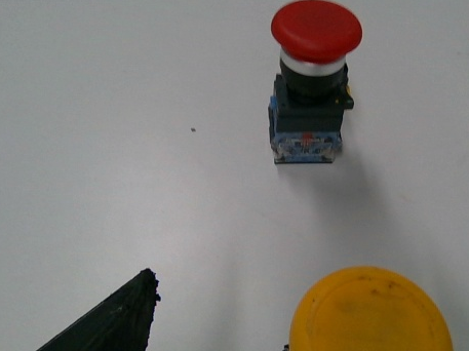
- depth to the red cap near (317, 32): 16.0 cm
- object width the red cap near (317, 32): 3.6 cm
